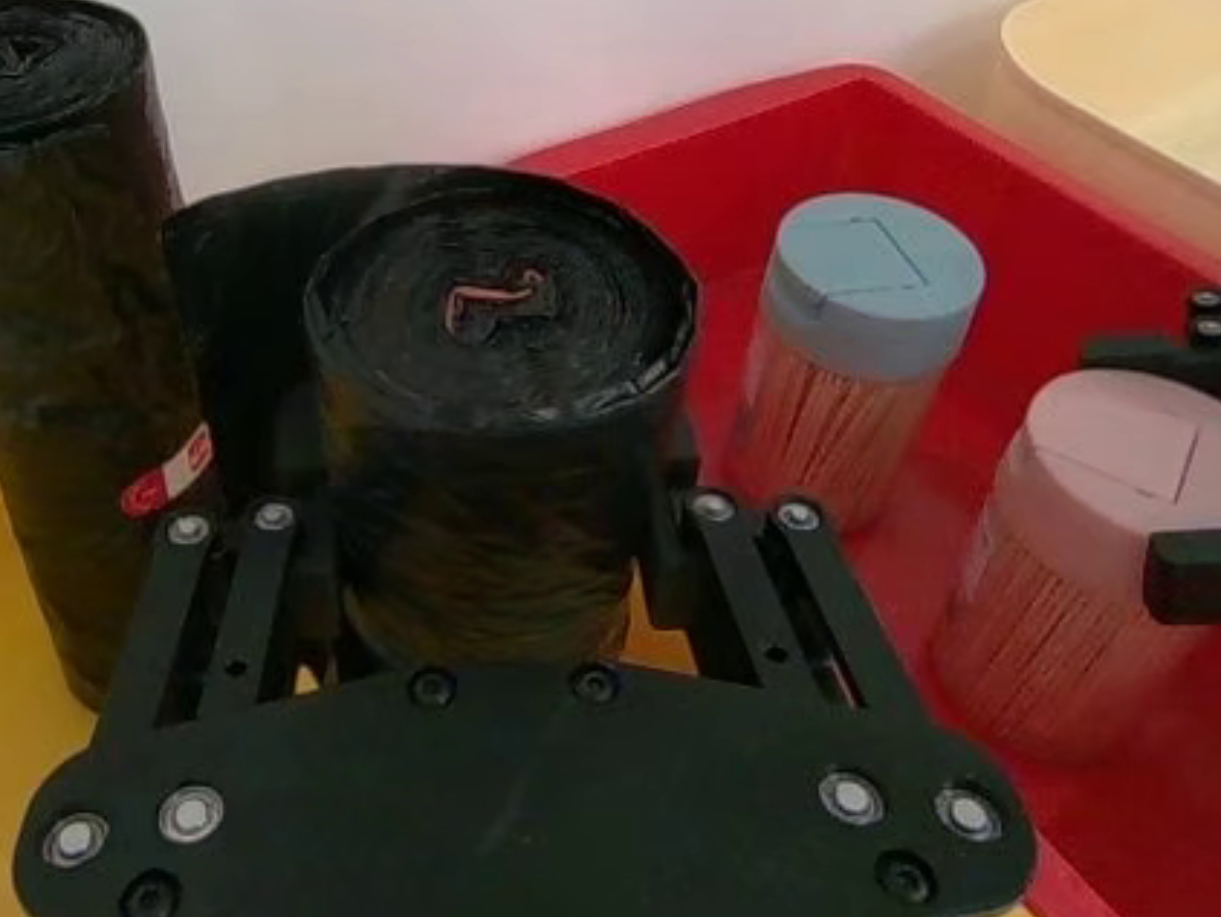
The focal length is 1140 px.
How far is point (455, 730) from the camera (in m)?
0.110
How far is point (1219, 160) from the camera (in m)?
0.486
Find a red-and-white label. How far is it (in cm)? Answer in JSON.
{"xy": [183, 467], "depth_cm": 22.3}
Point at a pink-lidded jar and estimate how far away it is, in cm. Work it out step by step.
Location: (1051, 655)
Edges: (1017, 748), (1195, 391)
Apparent span = √((1195 − 1017)² + (748 − 391)²) = 399 px
Actual span ≈ 9.2 cm
Distance = focal length × actual span ÷ apparent span = 1140 × 9.2 ÷ 399 = 26.3 cm
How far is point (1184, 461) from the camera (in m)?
0.228
